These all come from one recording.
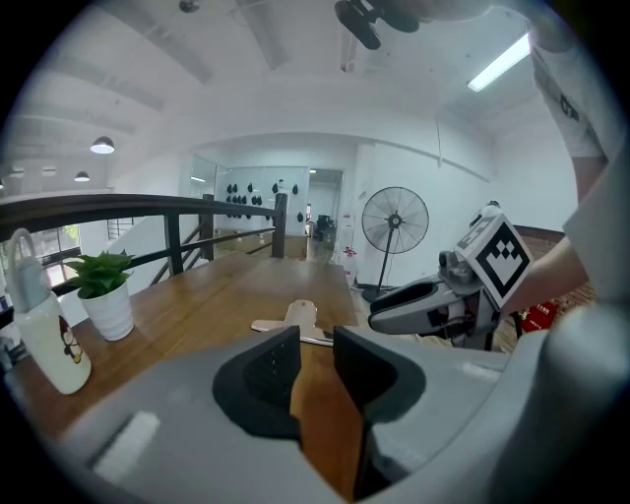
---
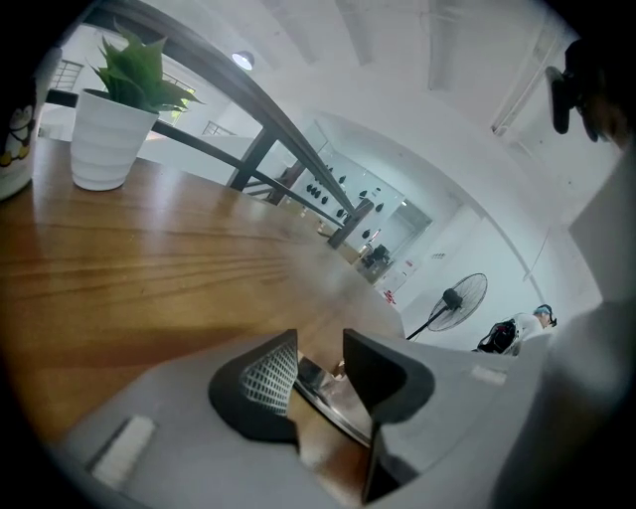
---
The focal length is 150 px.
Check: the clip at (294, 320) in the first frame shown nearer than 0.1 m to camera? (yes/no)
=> no
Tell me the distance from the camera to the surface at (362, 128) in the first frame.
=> roughly 1.60 m
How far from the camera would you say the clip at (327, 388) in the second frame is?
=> roughly 0.10 m
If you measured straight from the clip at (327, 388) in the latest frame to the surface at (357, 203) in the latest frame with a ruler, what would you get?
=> roughly 3.96 m
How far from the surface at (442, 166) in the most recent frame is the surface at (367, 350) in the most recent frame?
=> roughly 2.29 m
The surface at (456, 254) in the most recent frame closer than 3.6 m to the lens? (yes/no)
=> yes
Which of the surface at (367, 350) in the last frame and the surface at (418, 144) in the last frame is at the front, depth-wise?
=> the surface at (367, 350) in the last frame
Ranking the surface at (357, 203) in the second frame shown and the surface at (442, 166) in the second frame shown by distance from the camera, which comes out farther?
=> the surface at (357, 203) in the second frame shown
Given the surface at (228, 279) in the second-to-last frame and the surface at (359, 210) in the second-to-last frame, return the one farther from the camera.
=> the surface at (359, 210) in the second-to-last frame
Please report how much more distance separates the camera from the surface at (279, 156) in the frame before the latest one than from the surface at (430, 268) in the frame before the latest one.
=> roughly 1.33 m
